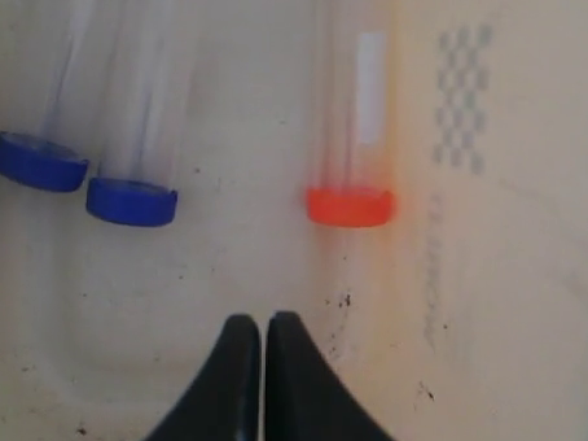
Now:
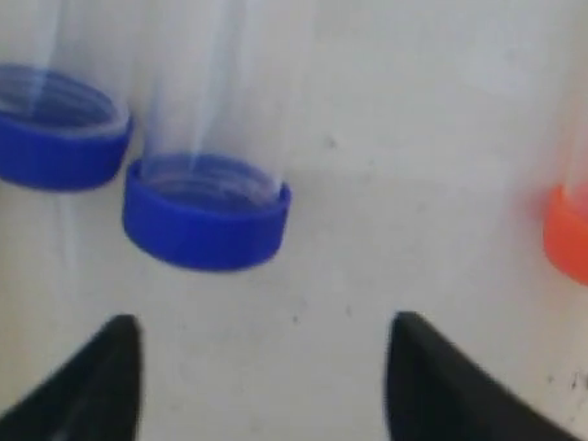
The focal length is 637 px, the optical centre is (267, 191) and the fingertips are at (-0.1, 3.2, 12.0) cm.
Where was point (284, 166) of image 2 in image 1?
[173, 179]
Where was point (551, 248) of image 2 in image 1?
[311, 212]
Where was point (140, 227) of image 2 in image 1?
[99, 202]
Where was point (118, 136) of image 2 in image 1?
[82, 163]
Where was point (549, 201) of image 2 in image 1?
[307, 193]
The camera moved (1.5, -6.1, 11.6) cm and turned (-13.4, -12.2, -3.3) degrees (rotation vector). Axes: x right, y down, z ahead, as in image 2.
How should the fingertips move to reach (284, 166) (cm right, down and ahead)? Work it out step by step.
In image 1: (173, 179)
Lens distortion: small
With the camera's turn undone = (173, 179) rotated by (13.4, 12.2, 3.3) degrees = (314, 25)
Disparity in y = 25 − 166 = -141 px
Pixels from centre = 25 − 191 = -166 px
Depth = (focal length × move down − pixels from centre × move ahead) ÷ disparity = (637 × (-6.1) − (-166) × 11.6) ÷ (-141) = (-3885.7 − (-1925.6)) ÷ (-141) = -1960.1 ÷ (-141) = 13.9 cm
Right of the camera = (x − centre x) × depth ÷ focal length = (284 − 267) × 13.9 ÷ 637 = 0.4 cm
Down from the camera = (y − centre y) × depth ÷ focal length = (166 − 191) × 13.9 ÷ 637 = -0.5 cm
From the fingertips = (right, down, depth) − fingertips = (0.4, -0.5, 13.9) − (-0.1, 3.2, 12.0) = (0.5, -3.7, 1.9) cm
If I closed now, would that point be between the fingertips? no
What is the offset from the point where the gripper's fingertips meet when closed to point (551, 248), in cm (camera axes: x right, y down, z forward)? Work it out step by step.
In image 1: (311, 212)
Lens distortion: small
With the camera's turn undone = (311, 212) rotated by (13.4, 12.2, 3.3) degrees = (457, 65)
Disparity in y = 65 − 248 = -183 px
Pixels from centre = 65 − 191 = -126 px
Depth = (focal length × move down − pixels from centre × move ahead) ÷ disparity = (637 × (-6.1) − (-126) × 11.6) ÷ (-183) = (-3885.7 − (-1461.6)) ÷ (-183) = -2424.1 ÷ (-183) = 13.2 cm
Right of the camera = (x − centre x) × depth ÷ focal length = (551 − 267) × 13.2 ÷ 637 = 5.9 cm
Down from the camera = (y − centre y) × depth ÷ focal length = (248 − 191) × 13.2 ÷ 637 = 1.2 cm
From the fingertips = (right, down, depth) − fingertips = (5.9, 1.2, 13.2) − (-0.1, 3.2, 12.0) = (6.0, -2.0, 1.2) cm
If I closed now, would that point be between the fingertips? no
